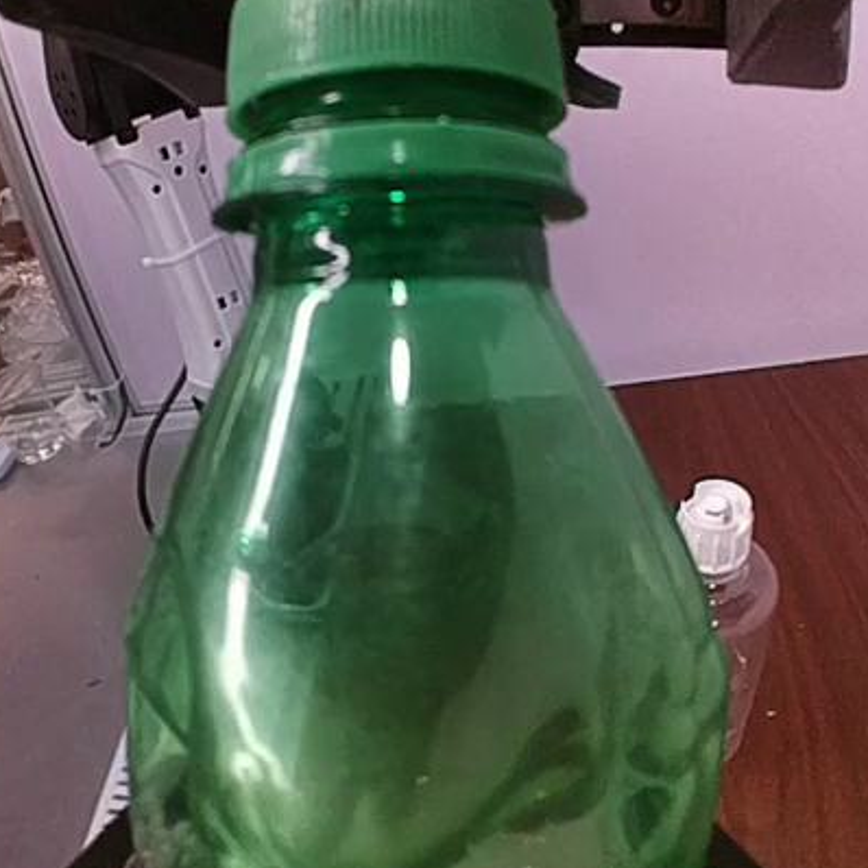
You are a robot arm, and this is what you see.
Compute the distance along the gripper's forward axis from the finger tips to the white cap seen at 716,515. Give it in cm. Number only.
17.5
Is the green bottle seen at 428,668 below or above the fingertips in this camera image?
above
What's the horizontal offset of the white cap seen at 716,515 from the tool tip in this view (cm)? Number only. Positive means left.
-12.6
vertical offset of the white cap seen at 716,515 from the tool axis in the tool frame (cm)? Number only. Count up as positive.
-6.4
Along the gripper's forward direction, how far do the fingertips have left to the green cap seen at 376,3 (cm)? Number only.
0.5
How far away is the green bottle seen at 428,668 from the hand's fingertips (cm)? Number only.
5.1
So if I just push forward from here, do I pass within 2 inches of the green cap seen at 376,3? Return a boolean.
false
